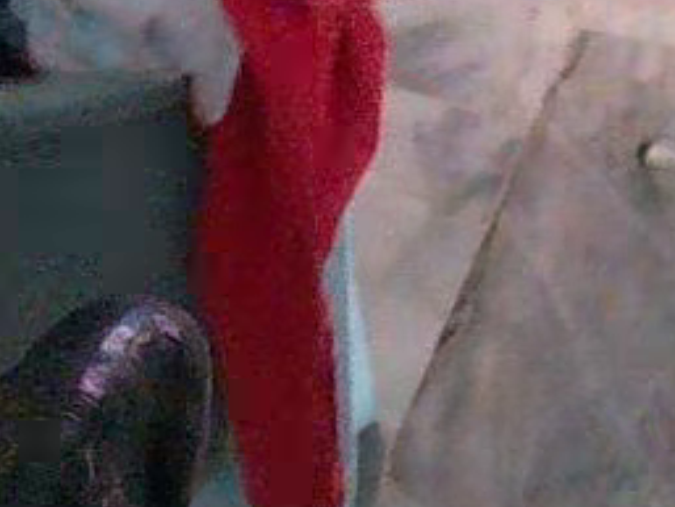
(1) distance camera pixel (626, 161)
Use centimeters. Round it.
Solution: approx. 127 cm
(2) So how far away from us is pixel (484, 135) in this picture? Use centimeters. Round it.
Solution: approx. 130 cm
(3) Need depth of pixel (156, 306) from the camera. Use centimeters. Round it.
Solution: approx. 10 cm
(4) What is the direct line distance between pixel (484, 135) and pixel (626, 161)? Use centimeters. Round it.
Solution: approx. 18 cm
(5) How far off is pixel (487, 153) from pixel (384, 474)? Use centimeters. Round it.
Solution: approx. 47 cm
